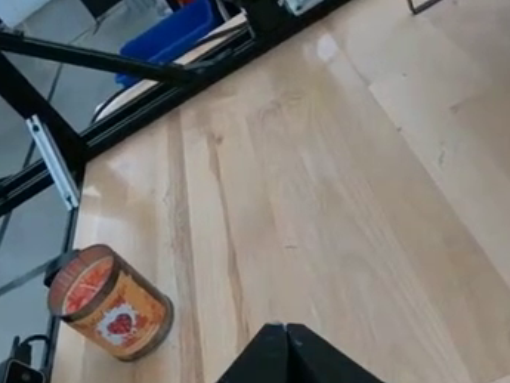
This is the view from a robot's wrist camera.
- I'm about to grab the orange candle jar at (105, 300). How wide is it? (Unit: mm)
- 70 mm
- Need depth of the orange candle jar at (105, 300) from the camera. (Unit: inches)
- 15.8 in
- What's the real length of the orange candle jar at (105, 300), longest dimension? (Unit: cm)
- 11.4 cm
